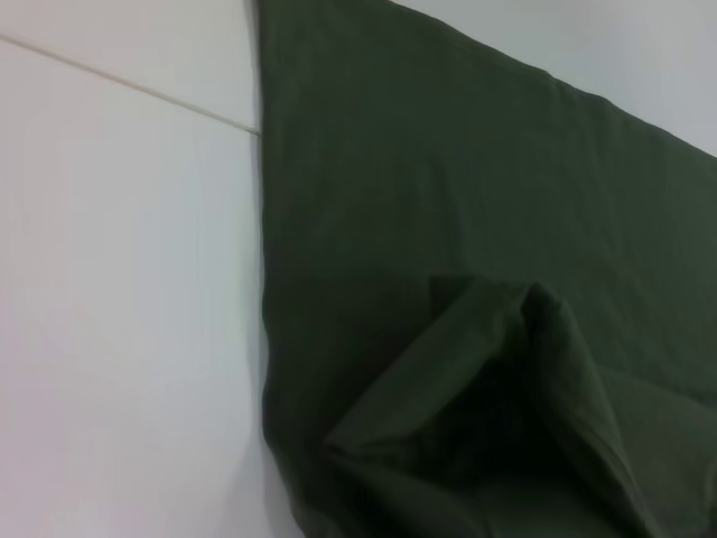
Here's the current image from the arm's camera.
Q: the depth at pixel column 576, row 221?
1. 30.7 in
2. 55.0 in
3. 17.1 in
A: 3
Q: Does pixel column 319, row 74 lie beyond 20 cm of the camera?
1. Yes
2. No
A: 1
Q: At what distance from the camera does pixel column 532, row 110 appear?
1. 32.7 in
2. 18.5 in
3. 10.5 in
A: 2
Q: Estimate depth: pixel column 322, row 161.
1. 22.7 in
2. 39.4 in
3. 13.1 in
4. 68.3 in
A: 3
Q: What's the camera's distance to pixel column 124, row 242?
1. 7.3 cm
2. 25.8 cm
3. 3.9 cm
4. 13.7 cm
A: 2
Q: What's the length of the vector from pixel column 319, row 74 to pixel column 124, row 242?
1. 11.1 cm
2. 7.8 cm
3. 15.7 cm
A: 3
